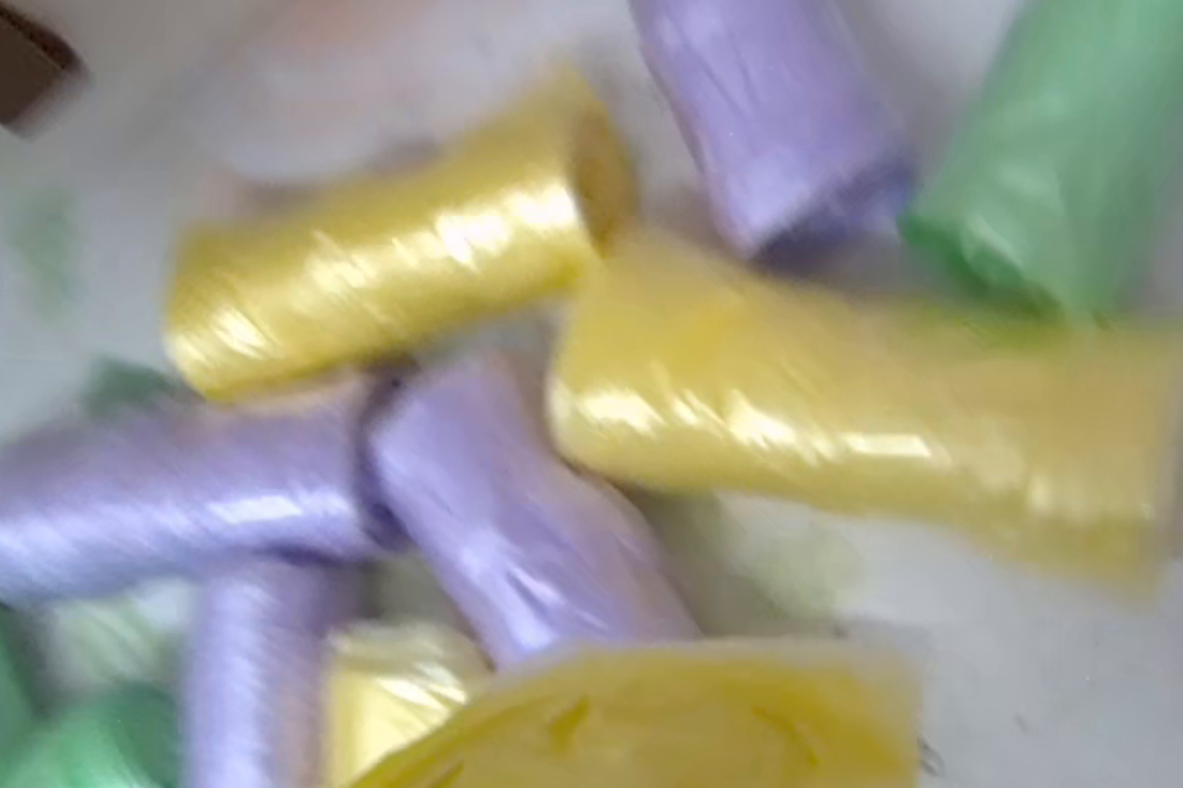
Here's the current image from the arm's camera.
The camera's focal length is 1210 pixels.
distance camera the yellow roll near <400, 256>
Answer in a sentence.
The yellow roll near <400, 256> appears at a camera distance of 23.4 cm.
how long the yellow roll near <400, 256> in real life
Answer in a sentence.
From one end to the other, the yellow roll near <400, 256> is roughly 10.2 cm.
